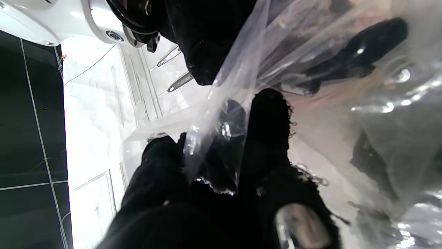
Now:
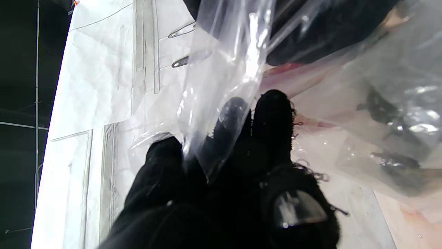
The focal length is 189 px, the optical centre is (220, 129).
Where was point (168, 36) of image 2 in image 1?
[157, 65]
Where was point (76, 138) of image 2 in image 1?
[96, 182]
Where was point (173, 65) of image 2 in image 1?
[169, 90]
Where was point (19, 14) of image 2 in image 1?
[10, 80]
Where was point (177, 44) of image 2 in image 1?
[167, 70]
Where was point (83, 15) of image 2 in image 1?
[72, 67]
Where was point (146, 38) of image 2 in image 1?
[138, 72]
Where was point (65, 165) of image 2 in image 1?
[92, 209]
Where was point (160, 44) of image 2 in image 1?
[151, 75]
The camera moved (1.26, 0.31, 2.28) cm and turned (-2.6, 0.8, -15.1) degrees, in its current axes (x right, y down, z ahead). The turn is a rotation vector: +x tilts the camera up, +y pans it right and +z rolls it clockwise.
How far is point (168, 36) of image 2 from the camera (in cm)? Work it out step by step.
Match in image 1: (157, 65)
Lens distortion: small
With the camera's turn undone = (157, 65) rotated by (2.6, -0.8, 15.1) degrees = (173, 40)
Parallax in x = 173 - 168 = 5 px, too small to triangulate
Depth by eye ~ 63.2 cm
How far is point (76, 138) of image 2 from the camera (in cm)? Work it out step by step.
Match in image 1: (96, 182)
Lens distortion: small
With the camera's turn undone = (96, 182) rotated by (2.6, -0.8, 15.1) degrees = (85, 139)
Parallax in x = 85 - 76 = 9 px, too small to triangulate
Depth by eye ~ 60.7 cm
